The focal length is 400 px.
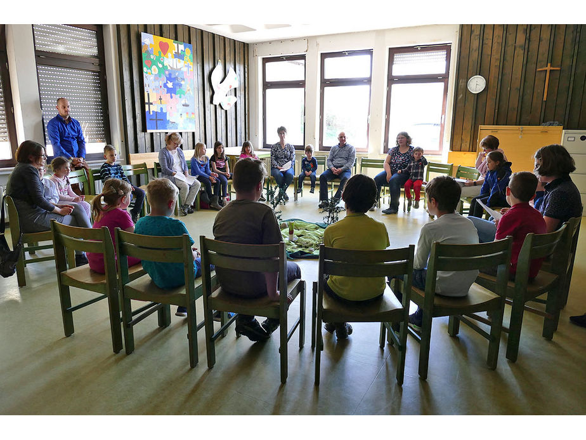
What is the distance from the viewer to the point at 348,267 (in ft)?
6.18

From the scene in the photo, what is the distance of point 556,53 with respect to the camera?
255 inches

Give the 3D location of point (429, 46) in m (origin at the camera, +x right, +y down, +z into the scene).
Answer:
(2.56, -3.24, 7.46)

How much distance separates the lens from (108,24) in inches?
241

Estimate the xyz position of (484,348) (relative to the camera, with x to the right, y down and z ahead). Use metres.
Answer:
(1.15, 0.78, 2.40)

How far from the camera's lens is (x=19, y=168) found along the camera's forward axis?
10.7ft

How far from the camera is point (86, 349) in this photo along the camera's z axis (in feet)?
7.73

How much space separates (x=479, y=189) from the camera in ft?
16.3

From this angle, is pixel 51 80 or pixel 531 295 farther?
pixel 51 80

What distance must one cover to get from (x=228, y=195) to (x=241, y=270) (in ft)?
16.8

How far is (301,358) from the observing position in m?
2.28

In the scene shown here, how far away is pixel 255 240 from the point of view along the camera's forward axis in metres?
2.14

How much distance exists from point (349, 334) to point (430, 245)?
784mm

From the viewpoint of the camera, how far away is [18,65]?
519 centimetres

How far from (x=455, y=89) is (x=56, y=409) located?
24.5 ft

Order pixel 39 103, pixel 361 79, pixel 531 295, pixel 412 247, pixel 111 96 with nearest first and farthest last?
pixel 412 247 < pixel 531 295 < pixel 39 103 < pixel 111 96 < pixel 361 79

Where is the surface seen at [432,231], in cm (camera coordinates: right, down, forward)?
(77, 6, 218)

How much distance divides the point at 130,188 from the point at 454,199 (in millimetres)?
2053

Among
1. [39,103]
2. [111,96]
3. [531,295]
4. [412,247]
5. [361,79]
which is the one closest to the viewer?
[412,247]

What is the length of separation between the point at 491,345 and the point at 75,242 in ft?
7.80

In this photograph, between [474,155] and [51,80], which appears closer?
[51,80]

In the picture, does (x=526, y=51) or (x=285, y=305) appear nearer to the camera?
(x=285, y=305)

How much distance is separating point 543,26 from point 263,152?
5.71 metres
